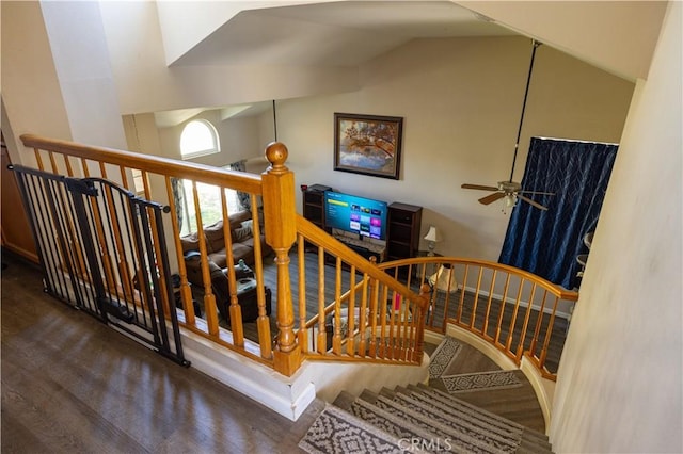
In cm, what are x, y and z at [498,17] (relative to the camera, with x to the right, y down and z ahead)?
(84, -111, 213)

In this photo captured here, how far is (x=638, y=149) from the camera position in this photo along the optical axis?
6.29 ft

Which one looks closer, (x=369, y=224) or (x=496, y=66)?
(x=496, y=66)

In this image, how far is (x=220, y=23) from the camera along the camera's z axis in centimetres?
327

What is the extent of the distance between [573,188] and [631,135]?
3.94 meters

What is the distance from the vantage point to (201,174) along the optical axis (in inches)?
58.0

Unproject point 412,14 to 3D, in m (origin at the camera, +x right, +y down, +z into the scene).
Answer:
(0.61, -1.83, 3.44)

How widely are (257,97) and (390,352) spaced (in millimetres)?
3349

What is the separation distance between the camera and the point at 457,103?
6461mm

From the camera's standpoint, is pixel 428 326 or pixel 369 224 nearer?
pixel 428 326

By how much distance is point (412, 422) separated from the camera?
216 centimetres

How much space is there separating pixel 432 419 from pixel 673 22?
2.24 m

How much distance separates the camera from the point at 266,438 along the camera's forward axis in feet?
5.07

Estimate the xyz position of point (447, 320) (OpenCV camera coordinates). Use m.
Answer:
(1.30, 1.14, 4.90)

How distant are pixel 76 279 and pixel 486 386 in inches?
137

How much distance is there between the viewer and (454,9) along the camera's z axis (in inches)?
122

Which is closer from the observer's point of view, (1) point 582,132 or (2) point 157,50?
(2) point 157,50

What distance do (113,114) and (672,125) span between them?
276 centimetres

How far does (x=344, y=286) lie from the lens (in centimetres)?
736

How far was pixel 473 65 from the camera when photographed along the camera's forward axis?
242 inches

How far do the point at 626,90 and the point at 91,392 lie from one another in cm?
641

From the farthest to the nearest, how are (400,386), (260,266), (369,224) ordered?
(369,224)
(400,386)
(260,266)

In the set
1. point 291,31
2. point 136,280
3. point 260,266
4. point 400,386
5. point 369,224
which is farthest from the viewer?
point 369,224
